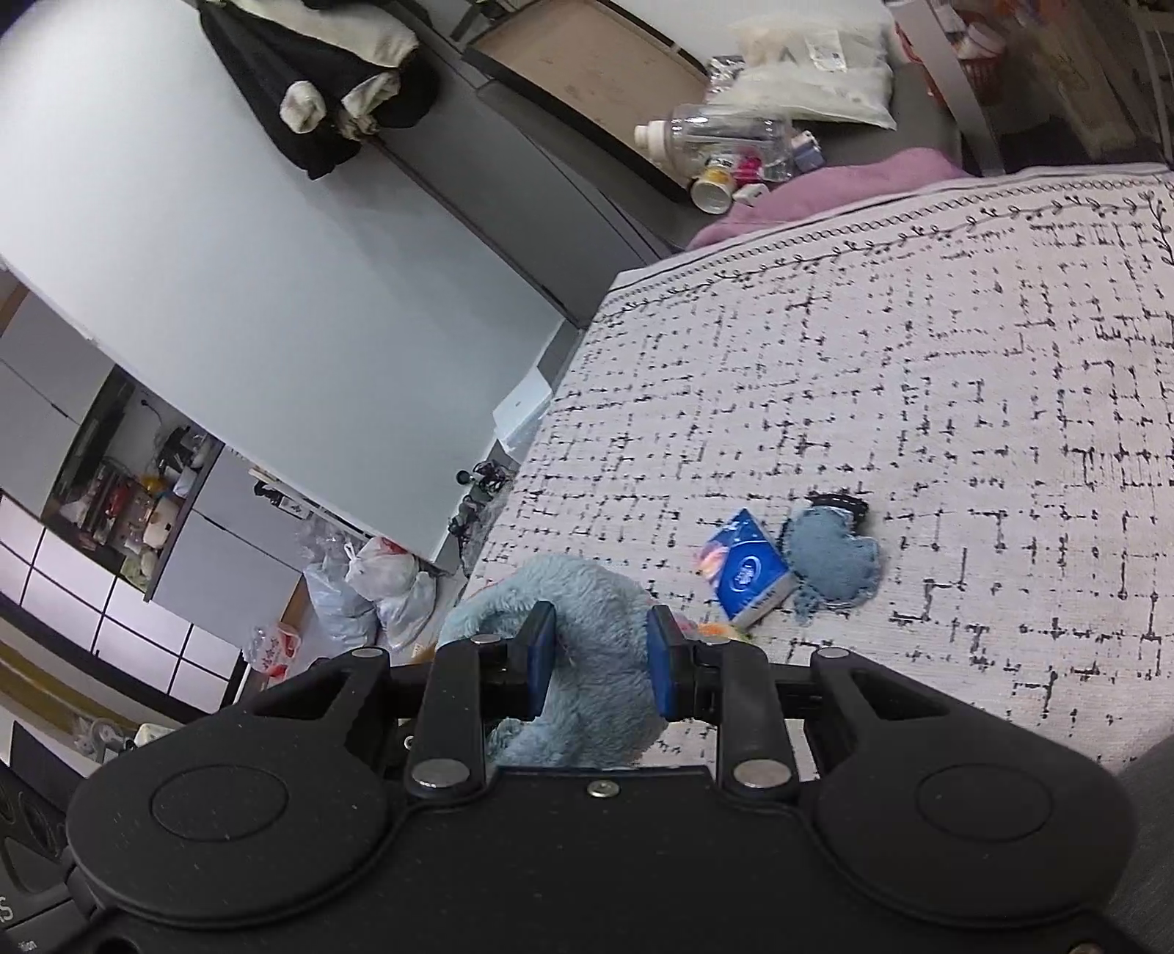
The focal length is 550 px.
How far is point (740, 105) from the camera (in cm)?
63.5
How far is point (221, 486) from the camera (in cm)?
203.0
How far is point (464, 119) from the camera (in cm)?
112.3
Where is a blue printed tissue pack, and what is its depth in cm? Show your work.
Pixel: (739, 561)
Edge pixels: (714, 589), (774, 547)
Apparent size = sqrt((774 - 714)^2 + (589 - 547)^2) = 73 px
Real size ≈ 4.8 cm
Distance from the camera = focal length * real size / apparent size = 550 * 4.8 / 73 = 36.2 cm
